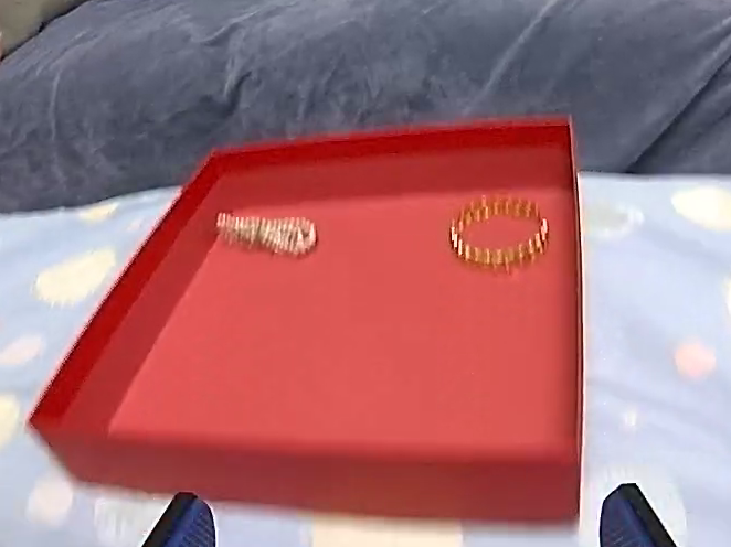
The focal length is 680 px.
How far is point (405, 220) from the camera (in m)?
0.423
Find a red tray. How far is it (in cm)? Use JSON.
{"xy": [374, 373], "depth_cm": 33.1}
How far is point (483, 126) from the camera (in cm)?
39.8
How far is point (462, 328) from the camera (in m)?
0.343
